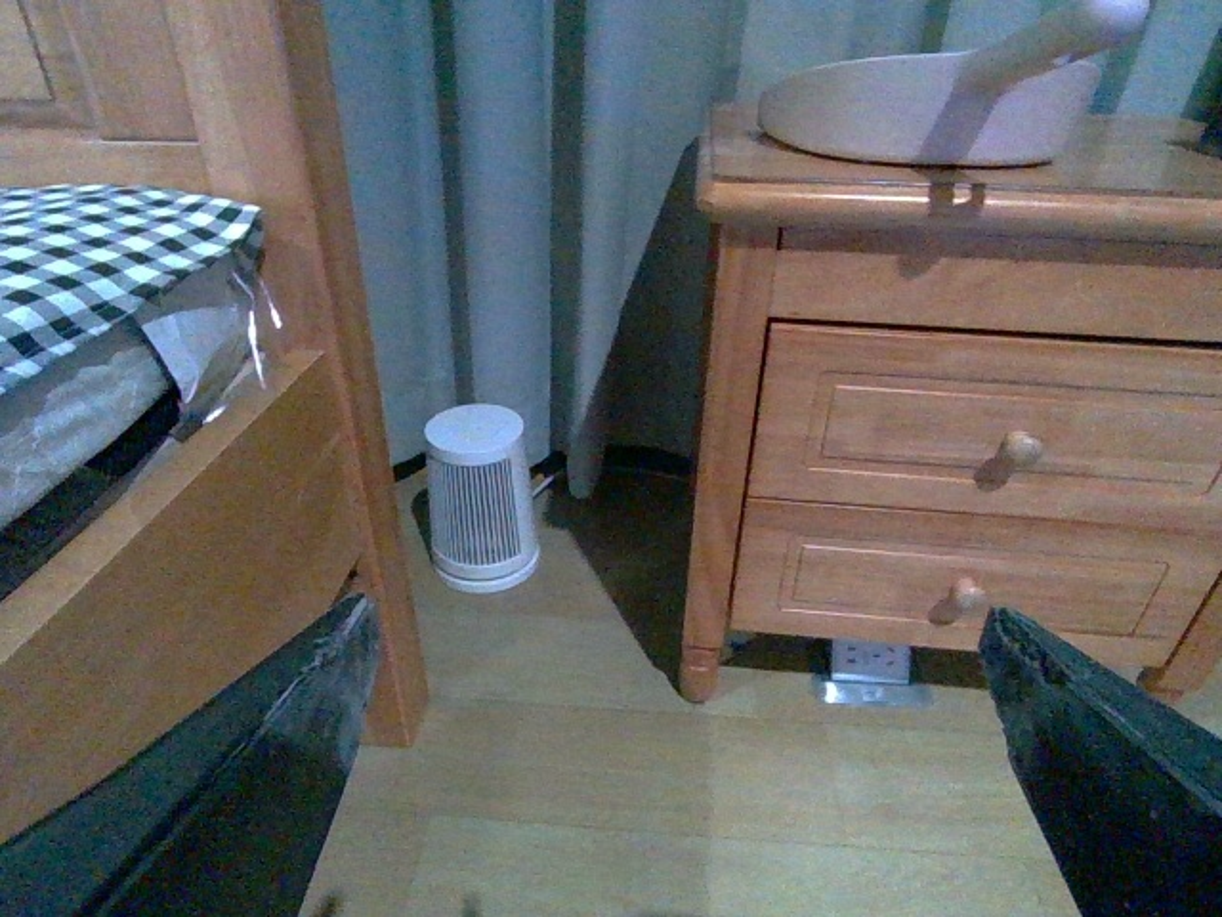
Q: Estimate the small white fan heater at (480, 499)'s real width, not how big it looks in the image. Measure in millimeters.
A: 118mm
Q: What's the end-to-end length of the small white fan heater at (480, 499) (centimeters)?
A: 22.3cm
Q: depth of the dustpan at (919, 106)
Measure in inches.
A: 19.1in
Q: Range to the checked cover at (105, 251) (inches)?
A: 13.6in
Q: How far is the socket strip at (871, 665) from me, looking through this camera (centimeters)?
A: 78.3cm
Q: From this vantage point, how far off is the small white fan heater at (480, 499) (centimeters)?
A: 84.5cm
